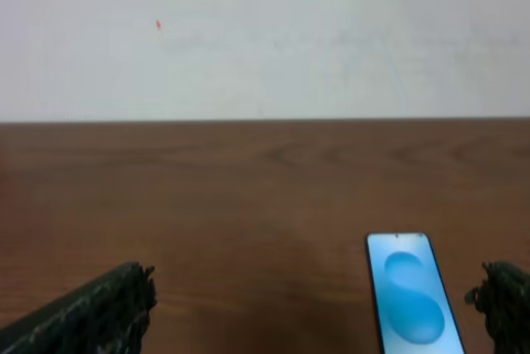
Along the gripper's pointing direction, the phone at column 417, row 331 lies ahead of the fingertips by 16 cm.
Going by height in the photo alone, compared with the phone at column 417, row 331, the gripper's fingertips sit higher.
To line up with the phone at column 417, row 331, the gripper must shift right.
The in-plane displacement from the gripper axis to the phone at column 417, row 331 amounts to 10 cm to the right and 22 cm down.
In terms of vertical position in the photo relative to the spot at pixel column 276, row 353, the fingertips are further up.
